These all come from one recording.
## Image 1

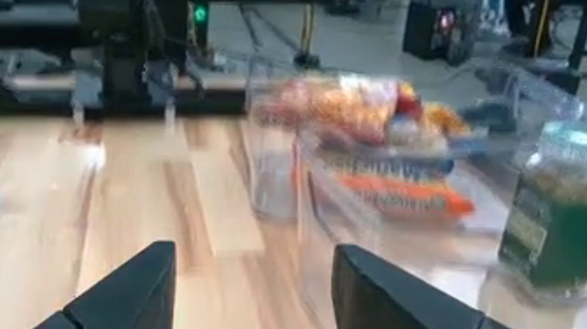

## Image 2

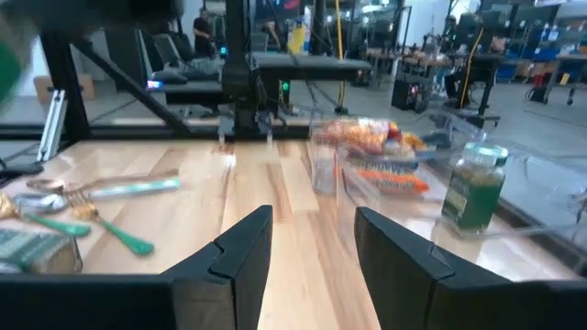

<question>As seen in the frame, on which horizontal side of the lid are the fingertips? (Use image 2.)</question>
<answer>left</answer>
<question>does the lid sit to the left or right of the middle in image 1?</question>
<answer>right</answer>
